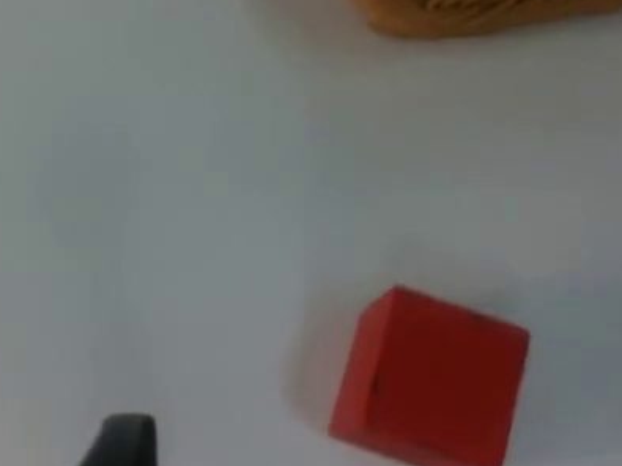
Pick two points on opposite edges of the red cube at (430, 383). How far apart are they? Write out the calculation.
Actual size ≈ 6.3 cm
Edge pixels: (346, 359), (516, 408)
Size in the image = sqrt((516 - 346)^2 + (408 - 359)^2) = 177 px
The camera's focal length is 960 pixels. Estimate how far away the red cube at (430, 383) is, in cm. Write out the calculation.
Distance from the camera = focal length * actual size / size in the image = 960 * 6.3 / 177 = 34.2 cm
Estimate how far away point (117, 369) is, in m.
0.36
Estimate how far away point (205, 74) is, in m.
0.40
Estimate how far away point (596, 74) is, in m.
0.41
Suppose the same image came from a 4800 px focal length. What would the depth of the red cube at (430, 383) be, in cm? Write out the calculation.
Distance from the camera = focal length * actual size / size in the image = 4800 * 6.3 / 177 = 170.8 cm
